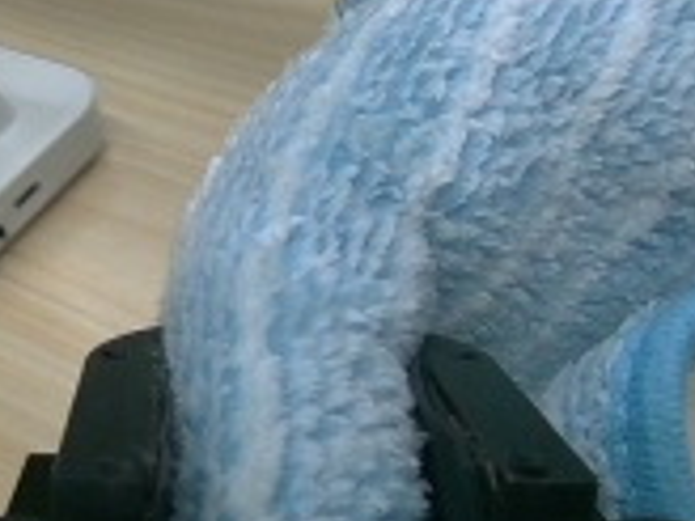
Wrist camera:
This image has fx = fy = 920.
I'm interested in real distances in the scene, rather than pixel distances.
What is the distance between the spot at (434, 192) and the spot at (544, 74), measured point to point?
0.6 in.
Checking: how far is the spot at (671, 141) from my camera right now?
1: 6.1 in
2: 3.9 in
2: 3.9 in
Which one is less deep in the scene, the spot at (256, 14) or the spot at (370, 294)?
1: the spot at (370, 294)
2: the spot at (256, 14)
1: the spot at (370, 294)
What's the straight distance from the spot at (671, 141) over to the spot at (370, 294)?
1: 1.3 in
2: 0.7 in
1: 1.3 in
How far is the spot at (544, 74) from where the picture was taken?
1: 7.2 in
2: 3.8 in
2: 3.8 in
depth of the spot at (434, 192)
1: 6.9 in
2: 1.1 in
3: 3.7 in
4: 2.0 in
3: 3.7 in
So how far away from us is the spot at (120, 463) in this picture?
1: 2.7 in
2: 1.8 in
1: 2.7 in
At what distance from the camera does the spot at (434, 387) appear?
1: 5.2 in
2: 2.3 in
3: 3.4 in
4: 7.9 in
3: 3.4 in
